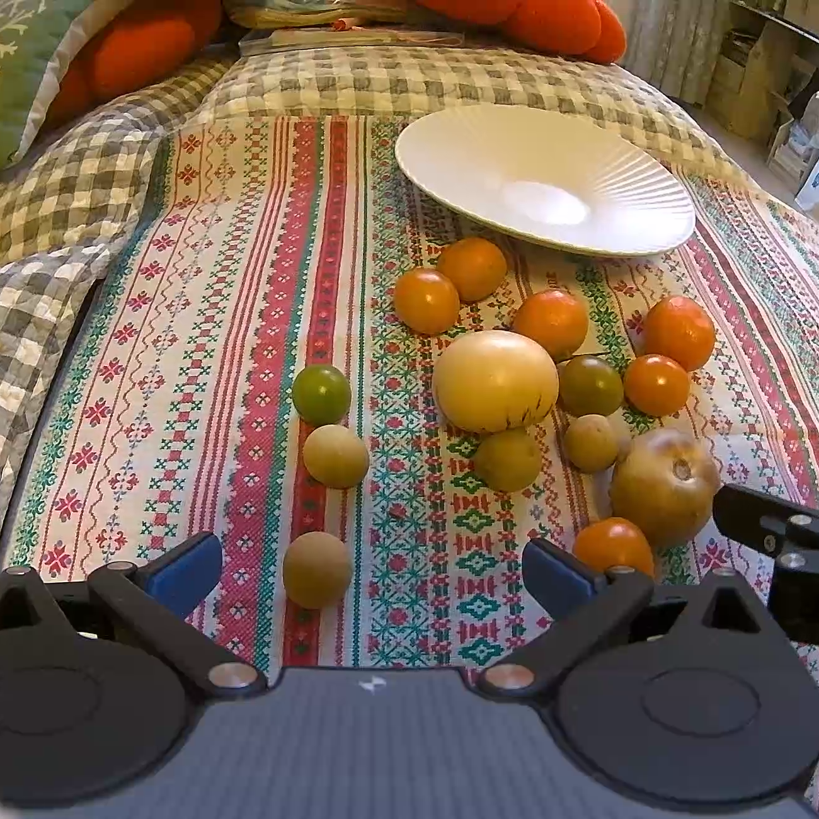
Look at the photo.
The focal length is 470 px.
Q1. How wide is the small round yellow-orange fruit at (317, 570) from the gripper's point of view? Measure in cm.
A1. 2.6 cm

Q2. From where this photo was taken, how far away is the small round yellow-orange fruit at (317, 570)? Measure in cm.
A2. 16.5 cm

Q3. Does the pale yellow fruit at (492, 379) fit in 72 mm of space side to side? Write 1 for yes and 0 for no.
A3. 1

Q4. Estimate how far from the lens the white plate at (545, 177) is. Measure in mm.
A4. 313 mm

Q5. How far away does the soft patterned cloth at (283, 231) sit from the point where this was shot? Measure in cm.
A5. 30.2 cm

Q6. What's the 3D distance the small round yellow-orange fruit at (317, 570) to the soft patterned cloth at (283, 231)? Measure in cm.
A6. 23.7 cm

